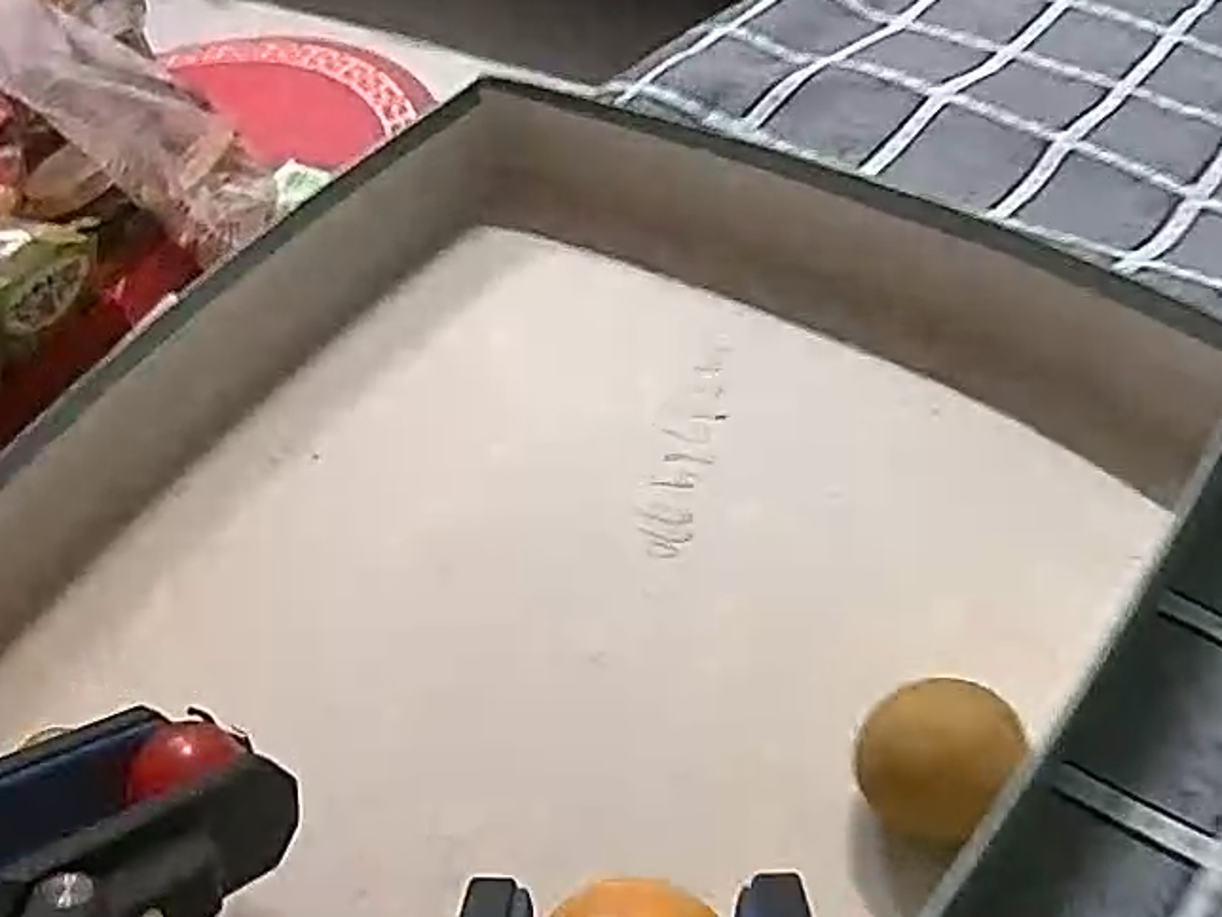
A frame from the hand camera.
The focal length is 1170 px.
### If a robot sorting these two by position mixed up its rule and ordered them left-to-right instead of right-to-left, which comes first, the tomato located at [185, 752] or the yellow fruit located at [944, 745]?
the tomato

### Suppose a pointer is wrongly resting on the tomato located at [185, 752] instead of the yellow fruit located at [944, 745]. To fix it, should it slide right or left in the picture?
right

